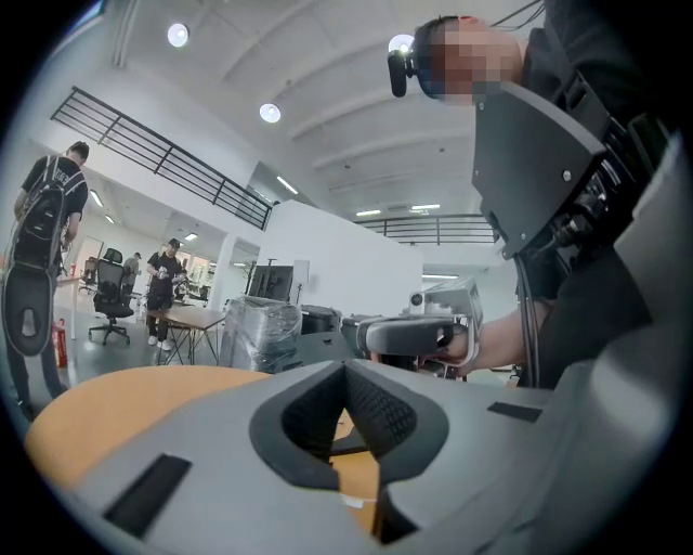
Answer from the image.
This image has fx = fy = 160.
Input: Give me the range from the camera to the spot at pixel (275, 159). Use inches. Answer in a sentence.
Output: The distance between the lens and the spot at pixel (275, 159) is 235.0 in.
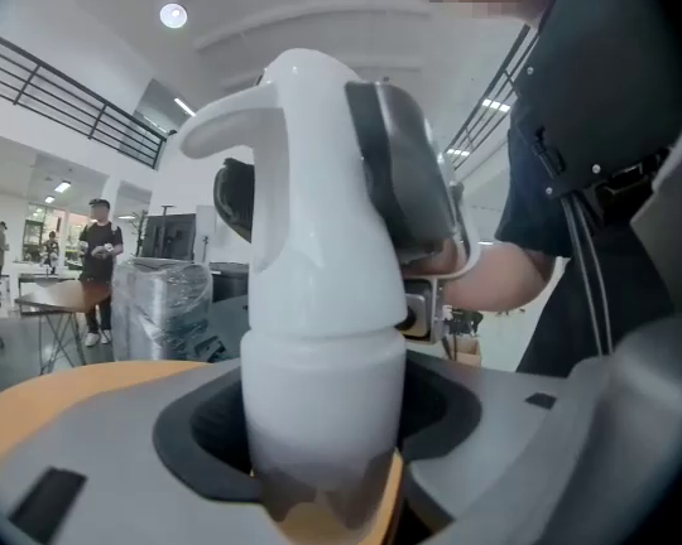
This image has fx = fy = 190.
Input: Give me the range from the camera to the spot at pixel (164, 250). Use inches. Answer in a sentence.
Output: The distance between the lens and the spot at pixel (164, 250) is 111.9 in.
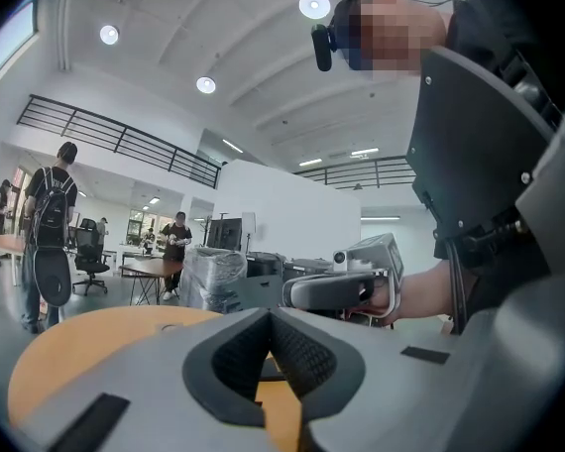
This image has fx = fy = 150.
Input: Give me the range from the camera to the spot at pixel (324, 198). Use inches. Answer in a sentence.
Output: The distance between the lens and the spot at pixel (324, 198) is 137.1 in.
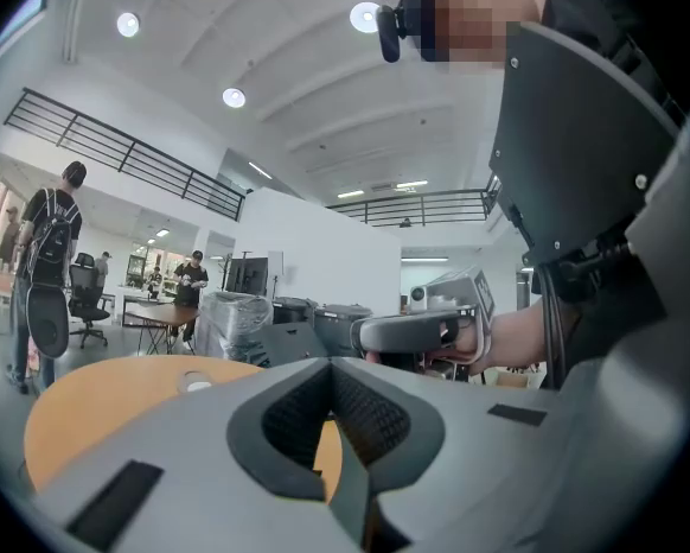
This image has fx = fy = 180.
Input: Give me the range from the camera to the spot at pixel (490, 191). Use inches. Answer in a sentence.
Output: The distance between the lens and the spot at pixel (490, 191) is 176.7 in.
